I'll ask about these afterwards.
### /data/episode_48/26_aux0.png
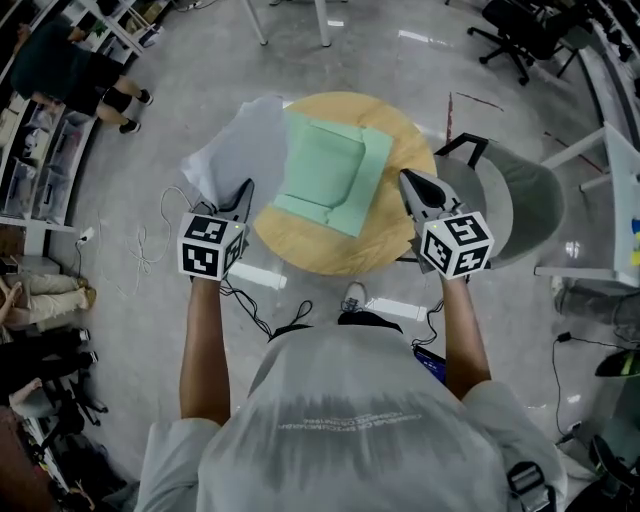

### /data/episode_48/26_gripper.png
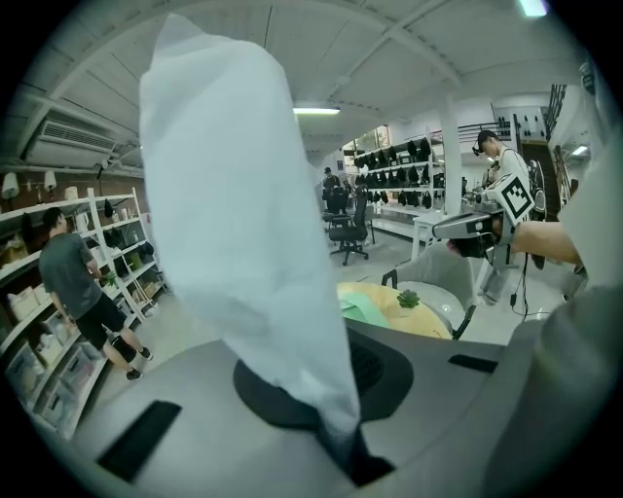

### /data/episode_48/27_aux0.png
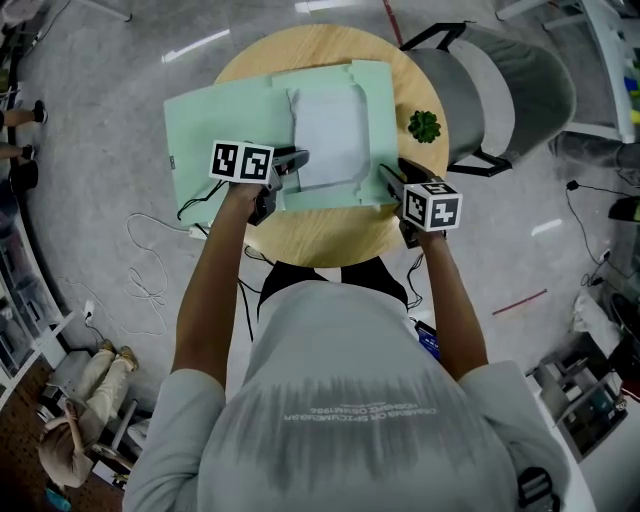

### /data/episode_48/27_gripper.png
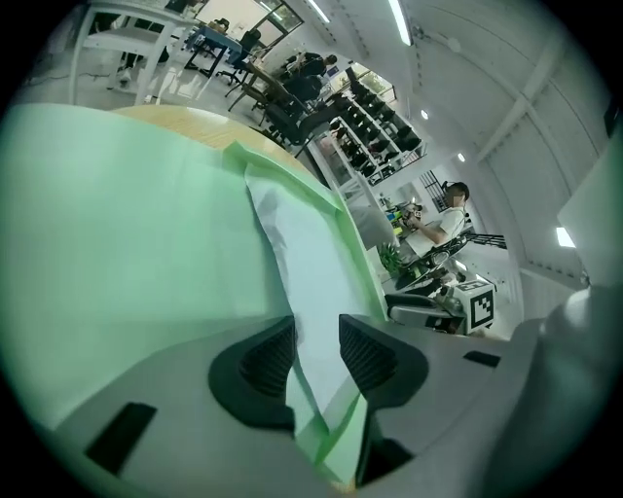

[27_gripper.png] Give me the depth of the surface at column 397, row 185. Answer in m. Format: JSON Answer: {"value_m": 2.378}
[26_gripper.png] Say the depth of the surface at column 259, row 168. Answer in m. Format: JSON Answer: {"value_m": 0.086}
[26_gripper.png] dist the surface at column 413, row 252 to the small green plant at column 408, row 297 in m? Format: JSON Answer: {"value_m": 1.343}
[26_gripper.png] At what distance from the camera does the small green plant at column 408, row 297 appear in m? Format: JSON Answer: {"value_m": 0.403}
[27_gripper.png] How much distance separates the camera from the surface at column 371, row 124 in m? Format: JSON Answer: {"value_m": 2.023}
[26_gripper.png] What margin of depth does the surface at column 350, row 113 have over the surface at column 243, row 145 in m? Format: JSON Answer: {"value_m": 2.440}
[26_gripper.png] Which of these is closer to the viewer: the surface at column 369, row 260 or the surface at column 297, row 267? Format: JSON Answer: {"value": "surface at column 297, row 267"}
